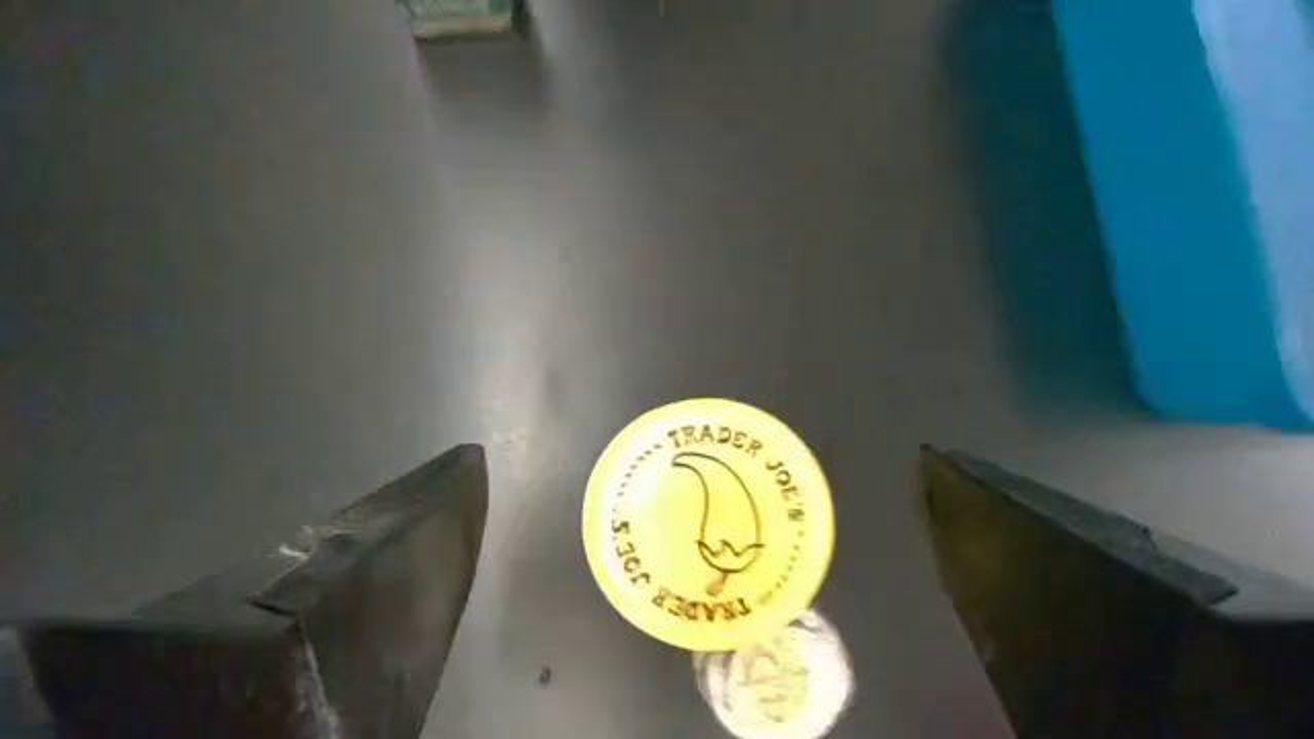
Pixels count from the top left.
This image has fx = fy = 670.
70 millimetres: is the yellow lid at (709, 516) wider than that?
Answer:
No.
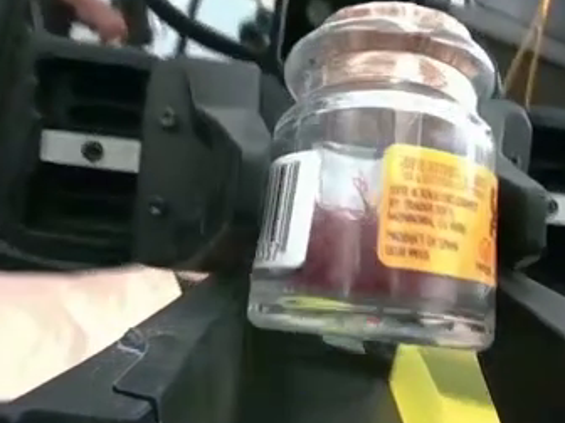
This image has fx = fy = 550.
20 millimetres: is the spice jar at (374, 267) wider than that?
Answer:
Yes.
